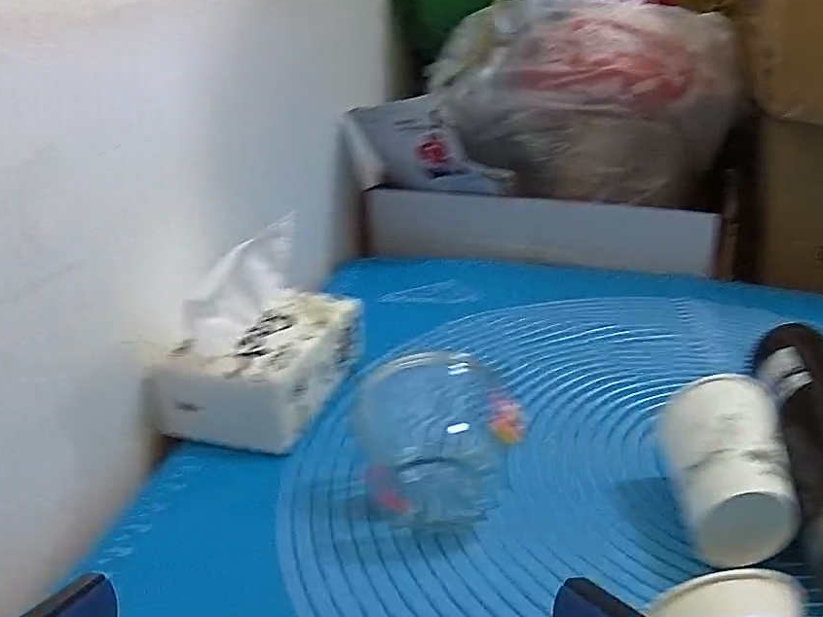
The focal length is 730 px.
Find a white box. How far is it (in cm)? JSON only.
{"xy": [406, 222], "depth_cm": 73.5}
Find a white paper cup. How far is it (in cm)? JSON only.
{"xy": [720, 437], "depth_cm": 30.6}
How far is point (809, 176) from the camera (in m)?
0.61
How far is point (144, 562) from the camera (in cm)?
34.0
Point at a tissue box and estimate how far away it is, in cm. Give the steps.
Pixel: (254, 397)
Endpoints: (244, 332), (295, 441)
Span in pixels = sqrt((295 - 244)**2 + (441 - 332)**2) = 120 px
Actual span ~ 7.0 cm
Depth = focal length * actual span / span in pixels = 730 * 7.0 / 120 = 42.6 cm
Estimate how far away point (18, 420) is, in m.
0.32
